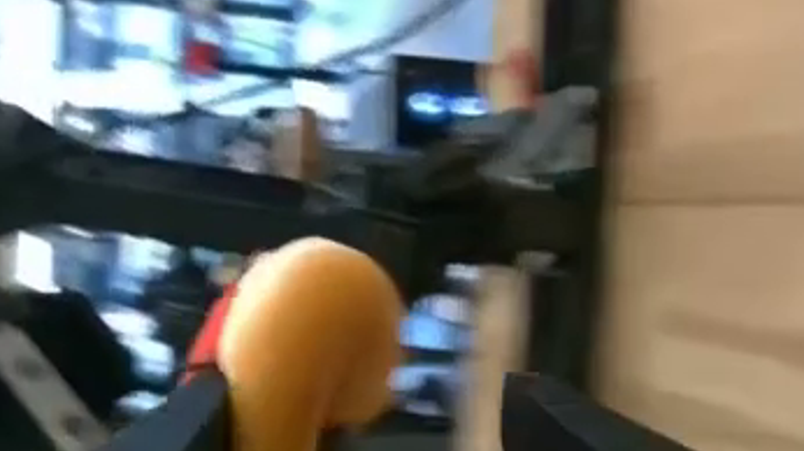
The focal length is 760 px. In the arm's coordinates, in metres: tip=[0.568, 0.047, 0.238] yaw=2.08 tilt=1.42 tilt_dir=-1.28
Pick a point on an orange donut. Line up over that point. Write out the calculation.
Orange donut: at (298, 373)
Spot straight below the gripper: (384, 410)
Error right in the image ~ 0.002 m
Error up in the image ~ 0.006 m
Image right, in the arm's axes = (cos(yaw), sin(yaw)) = (cos(2.08), sin(2.08)) = (-0.487, 0.873)
Image up, in the arm's axes = (-sin(yaw), cos(yaw)) = (-0.873, -0.487)
Move = error right * image right + error up * image up = 0.002 * (-0.487, 0.873) + 0.006 * (-0.873, -0.487) = (-0.006, -0.001) m
Goal = tip + move = (0.568, 0.047) + (-0.006, -0.001) = (0.562, 0.046) m
Length of the move = sqrt((-0.006)**2 + (-0.001)**2) = 0.006 m
Lined up to begin with (within 0.02 m)? 0.006 < 0.02, so yes
